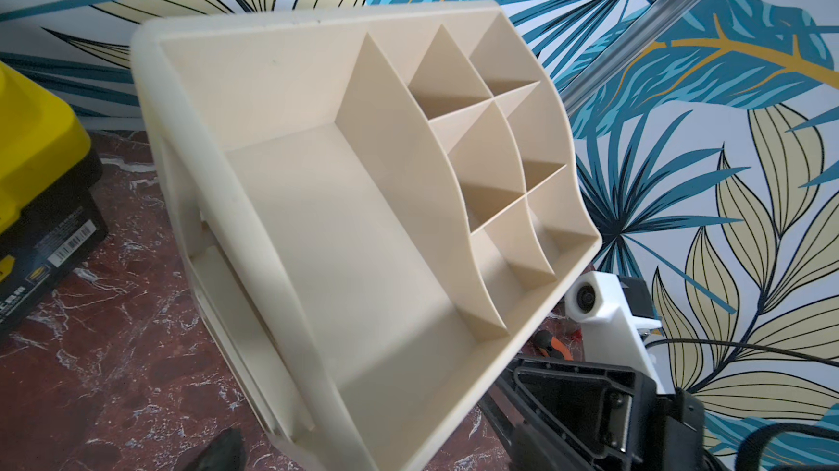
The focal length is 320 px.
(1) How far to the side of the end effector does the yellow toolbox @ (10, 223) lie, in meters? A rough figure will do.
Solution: left by 0.21
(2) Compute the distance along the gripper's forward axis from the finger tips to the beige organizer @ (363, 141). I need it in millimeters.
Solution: 123
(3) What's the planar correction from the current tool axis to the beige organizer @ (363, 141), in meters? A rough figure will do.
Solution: left by 0.01, then up by 0.06
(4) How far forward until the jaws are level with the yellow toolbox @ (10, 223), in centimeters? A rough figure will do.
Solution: 11
